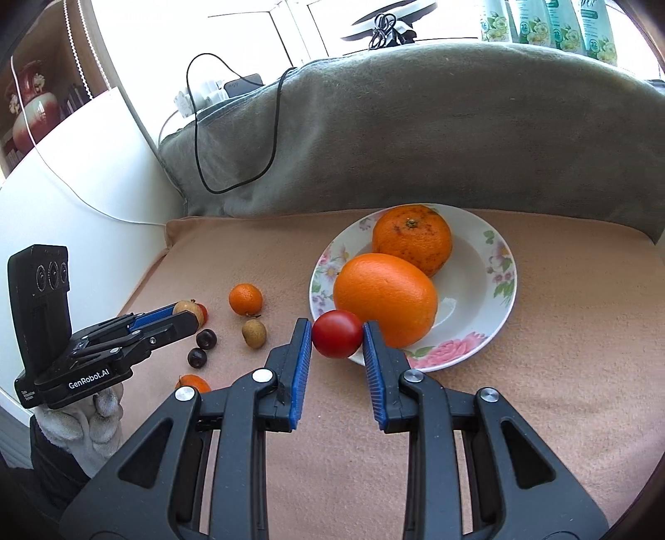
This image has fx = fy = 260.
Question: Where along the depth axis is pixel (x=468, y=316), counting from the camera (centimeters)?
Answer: About 17.6 cm.

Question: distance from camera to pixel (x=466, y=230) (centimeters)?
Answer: About 22.1 cm.

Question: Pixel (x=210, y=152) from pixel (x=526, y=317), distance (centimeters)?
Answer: About 42.4 cm.

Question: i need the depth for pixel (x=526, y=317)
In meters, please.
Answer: About 0.163 m.

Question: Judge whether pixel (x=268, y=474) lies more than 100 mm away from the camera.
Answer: Yep.

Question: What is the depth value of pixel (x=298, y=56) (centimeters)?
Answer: About 76.6 cm.

